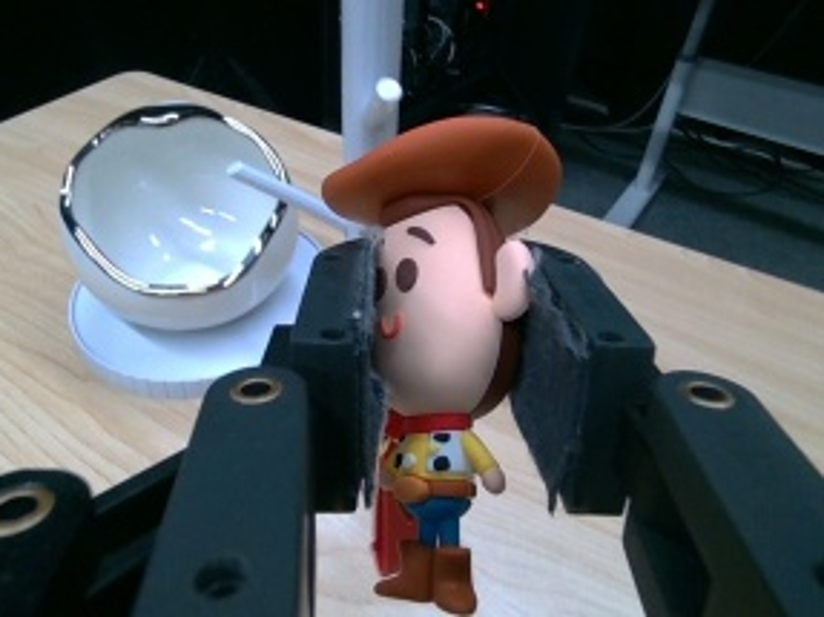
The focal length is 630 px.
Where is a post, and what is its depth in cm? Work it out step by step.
Position in the image: (368, 15)
Endpoints: (343, 44), (400, 44)
Span in the image = 400 - 343 = 57 px
Physical span ~ 1.9 cm
Distance from the camera = focal length * physical span / span in the image = 630 * 1.9 / 57 = 21.0 cm
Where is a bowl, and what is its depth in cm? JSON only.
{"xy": [167, 222], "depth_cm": 40.6}
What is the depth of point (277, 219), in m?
0.344
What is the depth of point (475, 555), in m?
0.292
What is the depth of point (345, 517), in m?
0.305
